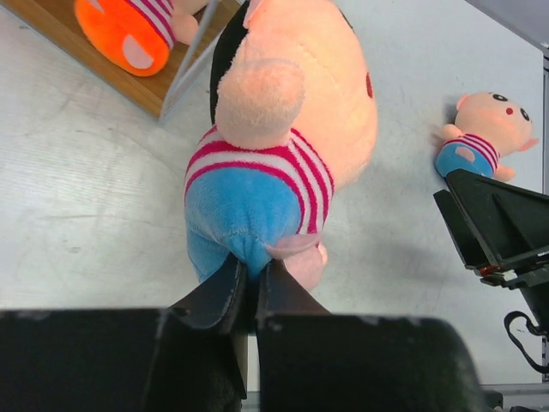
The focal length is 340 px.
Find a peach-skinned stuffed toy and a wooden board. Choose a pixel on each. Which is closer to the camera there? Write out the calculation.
Peach-skinned stuffed toy: at (491, 129), depth ≈ 50.9 cm
Wooden board: at (50, 17), depth ≈ 33.1 cm
Comparison: 33.1 < 50.9
Answer: wooden board
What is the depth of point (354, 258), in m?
0.476
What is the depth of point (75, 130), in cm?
34.3
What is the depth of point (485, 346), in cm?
57.6
